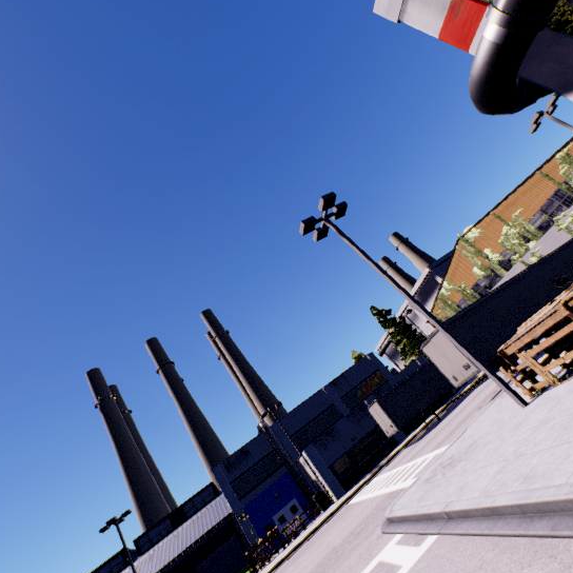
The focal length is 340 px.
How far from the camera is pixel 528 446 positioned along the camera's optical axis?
729 centimetres

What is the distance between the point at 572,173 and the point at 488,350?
49.4ft

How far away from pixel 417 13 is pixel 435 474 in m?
14.1

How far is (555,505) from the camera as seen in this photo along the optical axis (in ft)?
15.8

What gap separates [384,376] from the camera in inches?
1763

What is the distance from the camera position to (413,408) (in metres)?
26.8

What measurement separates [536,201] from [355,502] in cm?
2515

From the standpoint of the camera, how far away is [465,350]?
1111 cm

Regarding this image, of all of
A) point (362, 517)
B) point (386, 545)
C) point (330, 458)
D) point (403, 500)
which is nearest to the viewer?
point (386, 545)

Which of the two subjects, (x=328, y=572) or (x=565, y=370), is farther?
(x=328, y=572)

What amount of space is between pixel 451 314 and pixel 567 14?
33300 mm

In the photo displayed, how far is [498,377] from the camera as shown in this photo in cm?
1060

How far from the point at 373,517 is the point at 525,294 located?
47.5 ft

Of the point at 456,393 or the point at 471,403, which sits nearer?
the point at 471,403

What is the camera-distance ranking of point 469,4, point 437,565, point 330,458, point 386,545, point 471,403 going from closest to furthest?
1. point 437,565
2. point 469,4
3. point 386,545
4. point 471,403
5. point 330,458

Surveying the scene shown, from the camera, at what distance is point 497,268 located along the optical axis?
29674 millimetres

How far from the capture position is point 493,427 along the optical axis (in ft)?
35.9

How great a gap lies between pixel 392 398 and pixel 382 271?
1798 centimetres

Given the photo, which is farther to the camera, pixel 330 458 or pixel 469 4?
pixel 330 458

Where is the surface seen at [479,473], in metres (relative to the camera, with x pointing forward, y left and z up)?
(8.11, -4.74, -4.58)

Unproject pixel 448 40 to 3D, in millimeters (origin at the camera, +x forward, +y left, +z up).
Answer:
(8952, -4316, 6534)

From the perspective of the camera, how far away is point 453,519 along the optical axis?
7.51 meters

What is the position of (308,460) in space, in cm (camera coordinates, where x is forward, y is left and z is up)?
(3277, -218, -1707)
